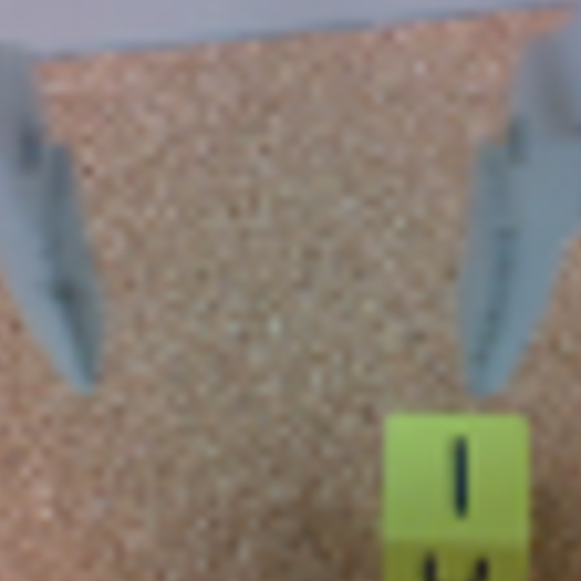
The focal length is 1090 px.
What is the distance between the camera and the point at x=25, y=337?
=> about 32.9 cm
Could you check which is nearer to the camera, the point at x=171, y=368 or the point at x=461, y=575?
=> the point at x=461, y=575
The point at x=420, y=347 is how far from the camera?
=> about 31.7 cm
